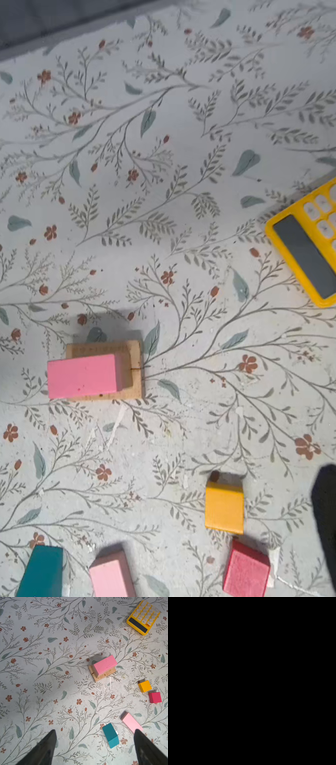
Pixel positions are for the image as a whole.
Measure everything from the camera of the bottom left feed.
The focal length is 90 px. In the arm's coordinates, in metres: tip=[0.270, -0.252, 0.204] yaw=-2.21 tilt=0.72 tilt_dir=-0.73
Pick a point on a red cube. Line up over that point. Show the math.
Red cube: pixel (154, 697)
Spot straight below the gripper: (88, 716)
Offset right in the image ≈ 0.207 m
Offset up in the image ≈ 0.052 m
Image right, in the arm's axes = (cos(yaw), sin(yaw)) = (cos(-2.21), sin(-2.21)) = (-0.597, -0.803)
Image up, in the arm's axes = (-sin(yaw), cos(yaw)) = (0.803, -0.597)
Move = offset right × image right + offset up × image up = 0.207 × (-0.597, -0.803) + 0.052 × (0.803, -0.597) = (-0.082, -0.197) m
Goal = tip + move = (0.270, -0.252) + (-0.082, -0.197) = (0.188, -0.449) m
Distance to move = √((-0.082)² + (-0.197)²) = 0.213 m
Lined up before the move (within 0.02 m)? 0.213 ≥ 0.02, so no
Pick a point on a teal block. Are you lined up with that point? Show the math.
Teal block: pixel (111, 735)
Spot straight below the gripper: (88, 716)
Offset right in the image ≈ 0.061 m
Offset up in the image ≈ -0.045 m
Image right, in the arm's axes = (cos(yaw), sin(yaw)) = (cos(-2.21), sin(-2.21)) = (-0.597, -0.803)
Image up, in the arm's axes = (-sin(yaw), cos(yaw)) = (0.803, -0.597)
Move = offset right × image right + offset up × image up = 0.061 × (-0.597, -0.803) + (-0.045) × (0.803, -0.597) = (-0.073, -0.022) m
Goal = tip + move = (0.270, -0.252) + (-0.073, -0.022) = (0.197, -0.274) m
Distance to move = √((-0.073)² + (-0.022)²) = 0.076 m
Lined up (within 0.02 m)? 0.076 ≥ 0.02, so no
